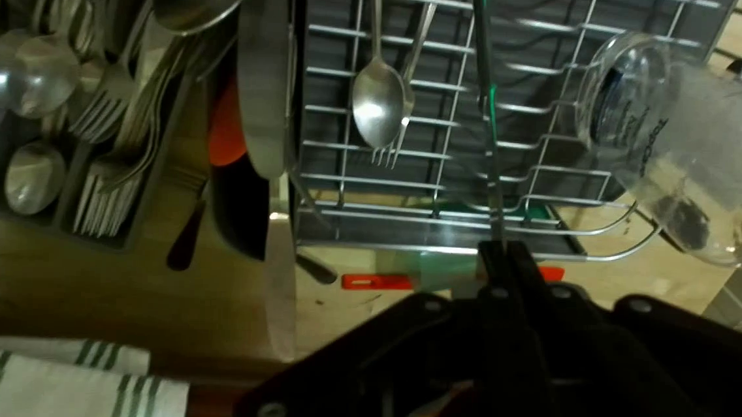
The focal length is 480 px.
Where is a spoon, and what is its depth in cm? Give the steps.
Position in the image: (35, 173)
Endpoints: (24, 214), (44, 143)
Size in the image = sqrt((44 - 24)^2 + (214 - 143)^2) = 74 px
True size ≈ 6.4 cm
Distance from the camera = focal length * true size / size in the image = 480 * 6.4 / 74 = 41.5 cm
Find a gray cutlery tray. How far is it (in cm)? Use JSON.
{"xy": [15, 130], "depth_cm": 38.8}
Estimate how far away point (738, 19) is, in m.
0.407
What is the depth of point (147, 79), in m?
0.383
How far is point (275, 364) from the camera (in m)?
0.602
